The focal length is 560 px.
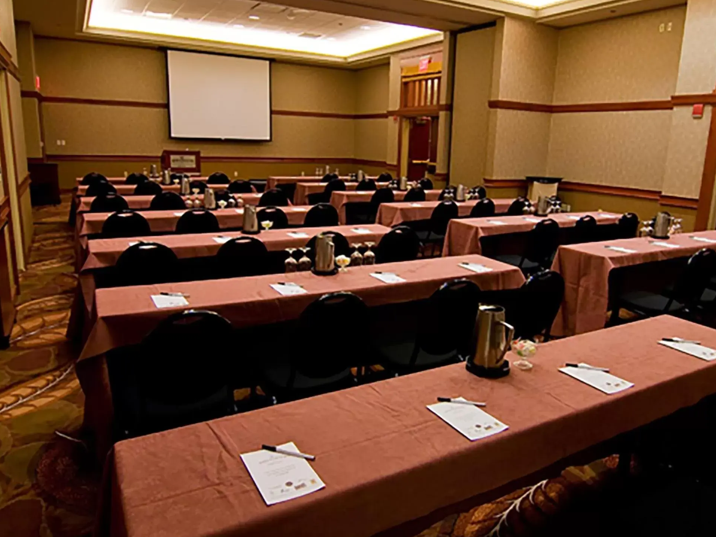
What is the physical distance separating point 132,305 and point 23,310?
2.91 m

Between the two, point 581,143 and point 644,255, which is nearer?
point 644,255

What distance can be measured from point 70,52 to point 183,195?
24.5 ft

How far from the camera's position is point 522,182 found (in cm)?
1063

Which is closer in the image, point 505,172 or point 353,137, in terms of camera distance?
point 505,172

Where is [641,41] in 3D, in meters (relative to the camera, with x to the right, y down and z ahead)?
(4.52, -3.61, 8.99)

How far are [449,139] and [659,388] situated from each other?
9.71m

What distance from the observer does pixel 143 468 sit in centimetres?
152

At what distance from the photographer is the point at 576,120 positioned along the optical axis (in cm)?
1020

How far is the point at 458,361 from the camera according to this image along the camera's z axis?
3361 mm

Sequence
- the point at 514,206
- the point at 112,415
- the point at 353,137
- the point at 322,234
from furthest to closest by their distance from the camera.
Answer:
1. the point at 353,137
2. the point at 514,206
3. the point at 322,234
4. the point at 112,415

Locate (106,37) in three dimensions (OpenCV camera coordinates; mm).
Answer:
(-5608, -5157, 12378)

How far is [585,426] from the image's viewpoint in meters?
1.97

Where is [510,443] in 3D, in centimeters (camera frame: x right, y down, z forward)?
(49, 56, 178)

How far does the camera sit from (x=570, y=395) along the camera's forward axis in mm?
2056

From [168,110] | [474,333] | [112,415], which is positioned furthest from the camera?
[168,110]

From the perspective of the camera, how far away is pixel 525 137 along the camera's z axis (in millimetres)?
10413

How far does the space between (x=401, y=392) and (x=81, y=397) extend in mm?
2473

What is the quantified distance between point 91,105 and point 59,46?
1.37 metres

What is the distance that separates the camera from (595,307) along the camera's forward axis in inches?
181

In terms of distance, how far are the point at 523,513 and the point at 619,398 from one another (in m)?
0.88

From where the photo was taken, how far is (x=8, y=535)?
2330 millimetres
